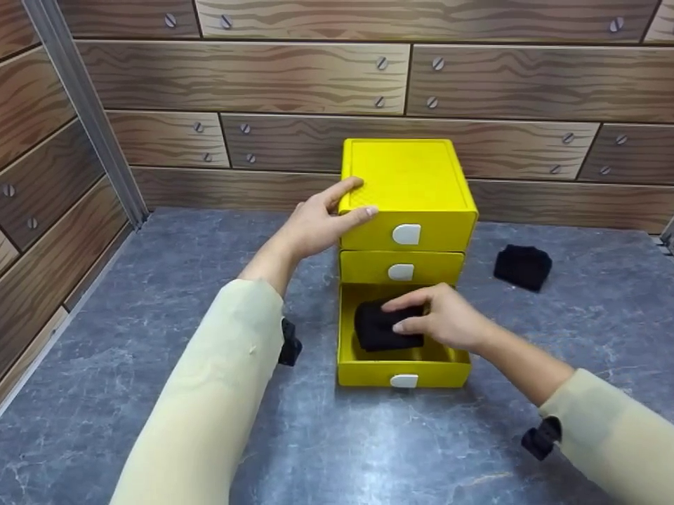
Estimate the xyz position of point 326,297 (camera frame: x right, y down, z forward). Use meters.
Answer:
(-0.019, 0.082, 0.689)

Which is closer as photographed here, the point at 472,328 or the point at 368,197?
the point at 472,328

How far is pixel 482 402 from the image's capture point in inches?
21.55

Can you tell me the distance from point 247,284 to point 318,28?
454 mm

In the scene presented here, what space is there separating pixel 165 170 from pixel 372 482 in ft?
2.358

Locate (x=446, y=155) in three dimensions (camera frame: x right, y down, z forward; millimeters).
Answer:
(174, -155, 601)

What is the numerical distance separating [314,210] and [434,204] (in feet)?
0.540

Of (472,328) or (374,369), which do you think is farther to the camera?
(374,369)

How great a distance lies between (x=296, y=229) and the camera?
1.529ft

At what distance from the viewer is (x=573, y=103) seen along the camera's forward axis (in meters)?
0.653

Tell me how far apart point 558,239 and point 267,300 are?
675mm

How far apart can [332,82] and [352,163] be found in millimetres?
180

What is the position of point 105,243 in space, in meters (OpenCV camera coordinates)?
(-0.496, -0.019, 0.823)

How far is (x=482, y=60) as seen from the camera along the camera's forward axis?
0.621 meters

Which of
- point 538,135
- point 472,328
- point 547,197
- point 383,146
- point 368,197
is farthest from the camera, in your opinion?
point 547,197

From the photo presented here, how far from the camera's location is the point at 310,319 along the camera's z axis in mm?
656

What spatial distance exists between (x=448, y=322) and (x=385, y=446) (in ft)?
0.615

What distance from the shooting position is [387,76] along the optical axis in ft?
2.141

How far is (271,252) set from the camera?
0.439m

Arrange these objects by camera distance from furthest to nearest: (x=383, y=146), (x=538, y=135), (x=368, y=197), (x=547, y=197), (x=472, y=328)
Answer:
(x=547, y=197) → (x=538, y=135) → (x=383, y=146) → (x=368, y=197) → (x=472, y=328)

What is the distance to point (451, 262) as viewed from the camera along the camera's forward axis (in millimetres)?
569

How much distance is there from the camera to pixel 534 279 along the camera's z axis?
702 millimetres
